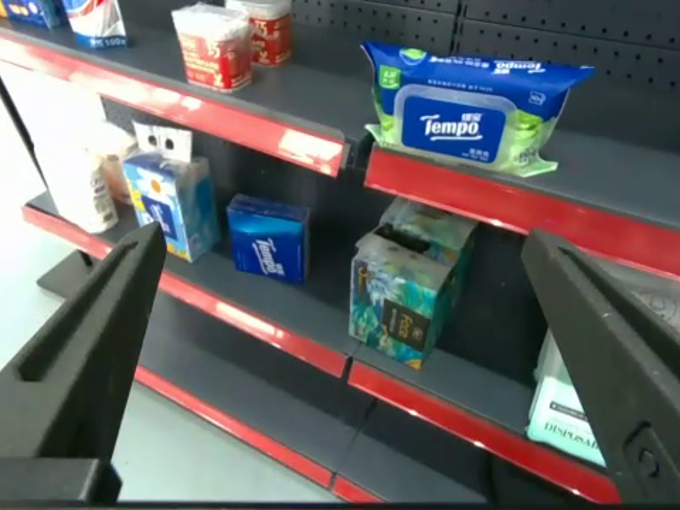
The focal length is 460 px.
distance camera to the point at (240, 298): 0.882 metres
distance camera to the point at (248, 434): 1.103 metres
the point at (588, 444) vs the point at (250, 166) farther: The point at (250, 166)
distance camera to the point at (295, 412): 1.112 metres
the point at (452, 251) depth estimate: 0.683 metres
